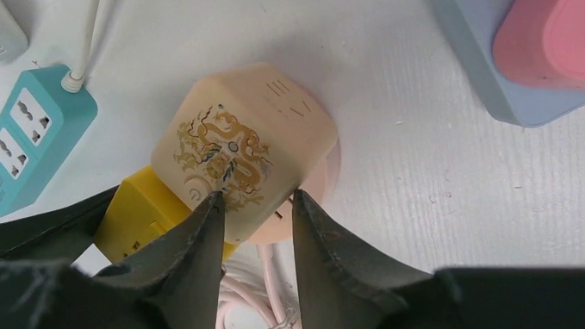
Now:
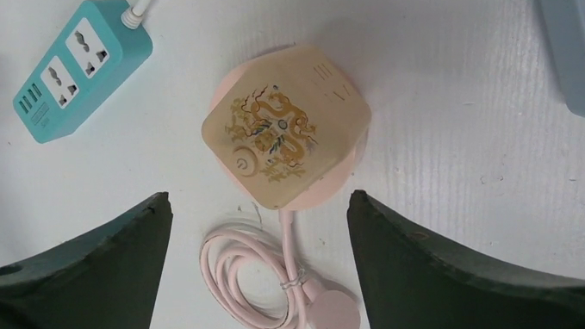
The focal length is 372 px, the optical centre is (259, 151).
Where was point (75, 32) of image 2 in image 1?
[18, 102]
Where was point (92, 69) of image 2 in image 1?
[38, 136]
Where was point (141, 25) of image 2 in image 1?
[83, 88]
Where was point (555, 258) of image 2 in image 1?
hidden
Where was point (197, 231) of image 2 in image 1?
hidden
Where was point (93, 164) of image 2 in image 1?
hidden
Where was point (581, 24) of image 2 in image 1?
[472, 31]
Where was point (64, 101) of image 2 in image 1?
[16, 171]
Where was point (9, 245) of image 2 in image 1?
out of view
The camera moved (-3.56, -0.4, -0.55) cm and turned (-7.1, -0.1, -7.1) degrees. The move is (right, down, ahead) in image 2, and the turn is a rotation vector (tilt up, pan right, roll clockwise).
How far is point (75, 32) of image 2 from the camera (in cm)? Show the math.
Same point in image 1: (18, 102)
Lens distortion: small
With the camera's turn undone = (18, 102) rotated by (7.1, 0.1, 7.1) degrees = (23, 24)
Shift in x = 23 - 75 = -52 px
Pixels from centre = 23 - 259 = -236 px
Depth = (focal length * move right - pixels from centre * move ahead) / shift = (372 * (-3.56) - (-236) * (-0.55)) / (-52) = (-1324.32 - 129.8) / (-52) = -1454.12 / (-52) = 28.0 cm
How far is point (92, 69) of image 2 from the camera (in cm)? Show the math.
Same point in image 1: (38, 136)
Lens distortion: small
With the camera's turn undone = (38, 136) rotated by (7.1, 0.1, 7.1) degrees = (42, 62)
Shift in x = 42 - 92 = -50 px
Pixels from centre = 42 - 259 = -217 px
Depth = (focal length * move right - pixels from centre * move ahead) / shift = (372 * (-3.56) - (-217) * (-0.55)) / (-50) = (-1324.32 - 119.35) / (-50) = -1443.67 / (-50) = 28.9 cm
